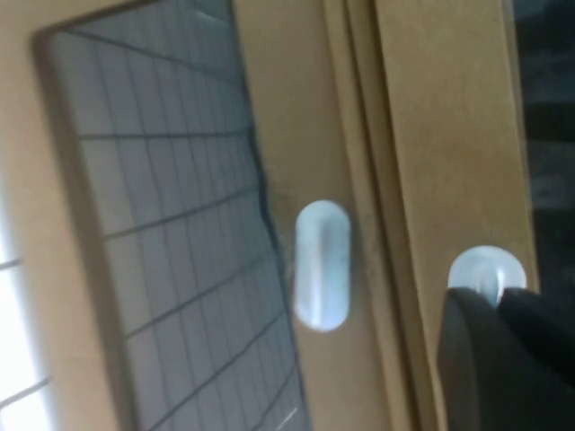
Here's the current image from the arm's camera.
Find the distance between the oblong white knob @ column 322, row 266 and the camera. 162 millimeters or so.
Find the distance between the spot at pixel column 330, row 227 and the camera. 160 millimeters or so.
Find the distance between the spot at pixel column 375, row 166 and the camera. 154 millimeters or so.
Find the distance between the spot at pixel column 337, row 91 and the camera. 154 millimeters or so.
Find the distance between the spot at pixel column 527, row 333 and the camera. 92 millimeters or so.
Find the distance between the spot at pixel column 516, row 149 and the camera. 133 millimeters or so.
